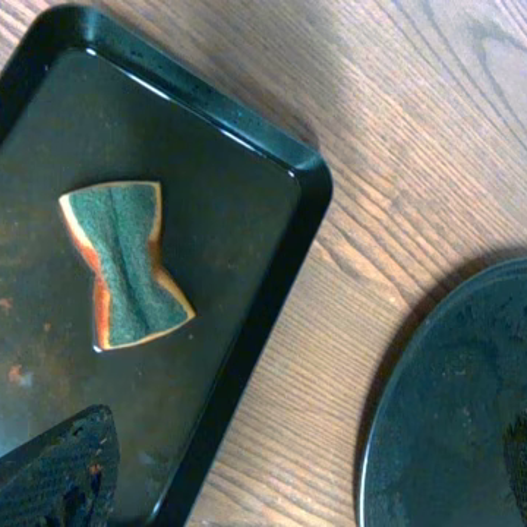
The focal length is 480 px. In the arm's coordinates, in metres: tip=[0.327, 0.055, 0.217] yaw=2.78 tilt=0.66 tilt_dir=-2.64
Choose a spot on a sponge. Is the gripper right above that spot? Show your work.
Sponge: at (111, 211)
Where the gripper would land: (156, 330)
Gap right in the image ≈ -0.024 m
Gap up in the image ≈ 0.066 m
Image right, in the arm's axes = (cos(yaw), sin(yaw)) = (cos(2.78), sin(2.78)) = (-0.935, 0.354)
Image up, in the arm's axes = (-sin(yaw), cos(yaw)) = (-0.354, -0.935)
Move = gap right × image right + gap up × image up = -0.024 × (-0.935, 0.354) + 0.066 × (-0.354, -0.935) = (-0.001, -0.070) m
Goal = tip + move = (0.327, 0.055) + (-0.001, -0.070) = (0.326, -0.015) m
Length of the move = √((-0.001)² + (-0.070)²) = 0.070 m
Lined up (within 0.02 m)? 0.070 ≥ 0.02, so no
